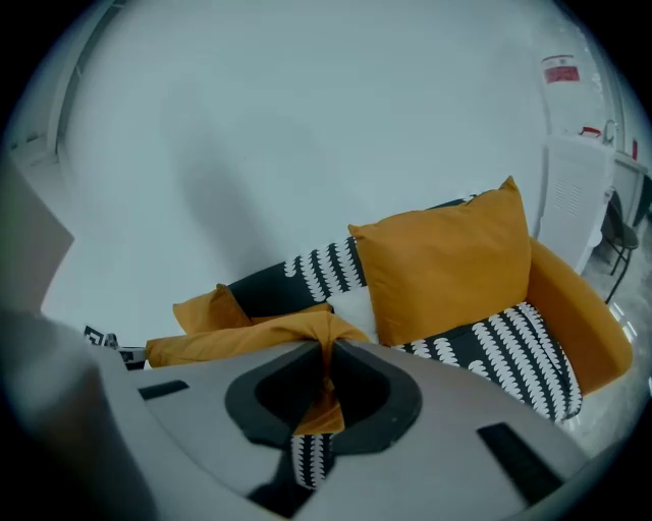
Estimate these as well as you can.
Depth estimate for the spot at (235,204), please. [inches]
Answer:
17.9
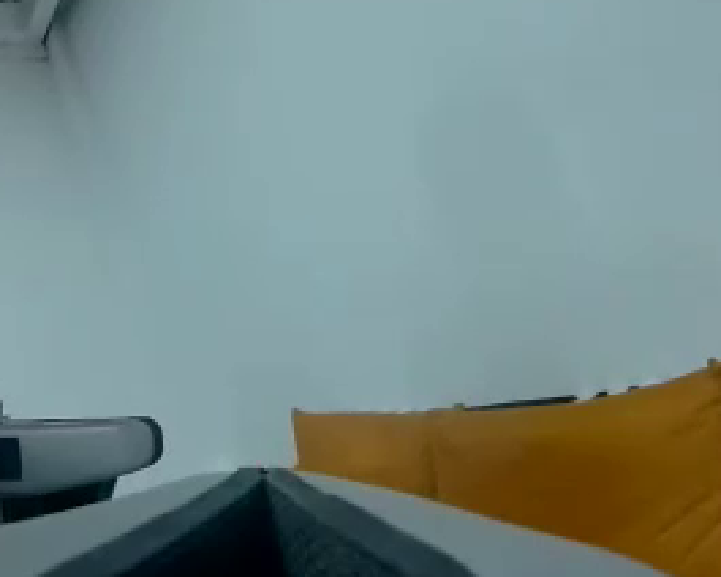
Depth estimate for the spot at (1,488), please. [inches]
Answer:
4.8
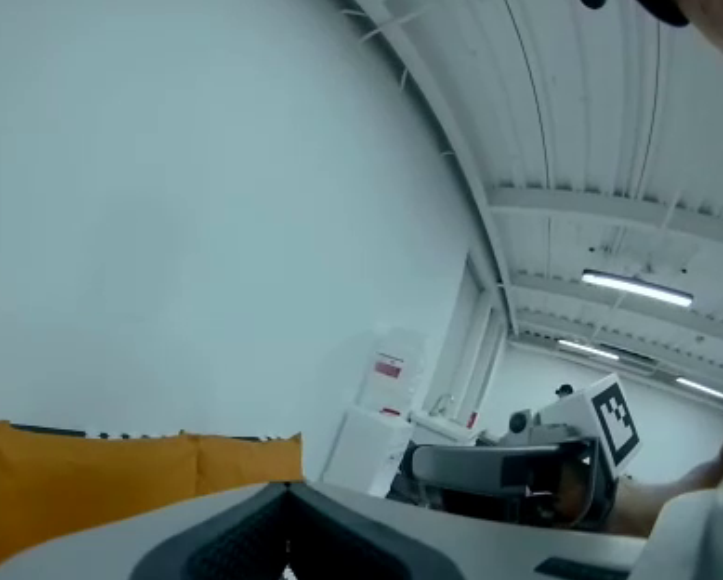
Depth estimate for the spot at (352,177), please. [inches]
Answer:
52.2
